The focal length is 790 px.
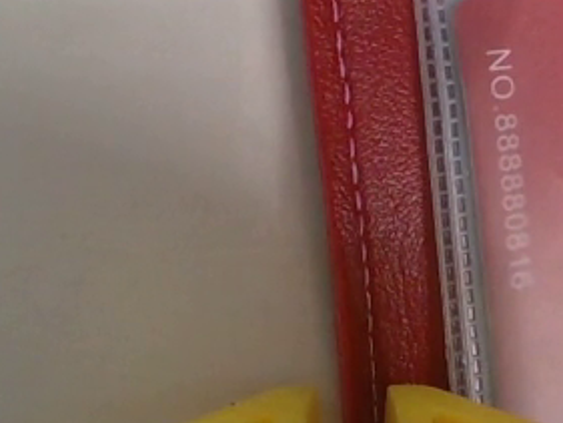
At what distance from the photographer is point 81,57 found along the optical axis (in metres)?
0.08

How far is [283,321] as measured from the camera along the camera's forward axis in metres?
0.09

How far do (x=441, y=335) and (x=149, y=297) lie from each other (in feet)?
0.11

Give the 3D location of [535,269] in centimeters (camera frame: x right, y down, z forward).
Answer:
(3.0, 0.7, 9.2)

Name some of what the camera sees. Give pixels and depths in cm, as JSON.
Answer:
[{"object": "card holder", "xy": [369, 231], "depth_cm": 8.9}]

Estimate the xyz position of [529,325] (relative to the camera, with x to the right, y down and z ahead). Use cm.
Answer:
(2.9, 1.3, 9.3)

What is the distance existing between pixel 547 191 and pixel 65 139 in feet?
0.18

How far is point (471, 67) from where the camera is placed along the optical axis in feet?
0.28

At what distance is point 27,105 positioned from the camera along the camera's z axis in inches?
3.28

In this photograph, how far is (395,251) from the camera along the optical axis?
3.53 inches

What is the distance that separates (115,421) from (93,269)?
0.02 meters

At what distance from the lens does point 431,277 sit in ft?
0.30

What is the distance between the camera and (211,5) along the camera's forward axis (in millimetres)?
85

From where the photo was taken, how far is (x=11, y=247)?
8.5 cm
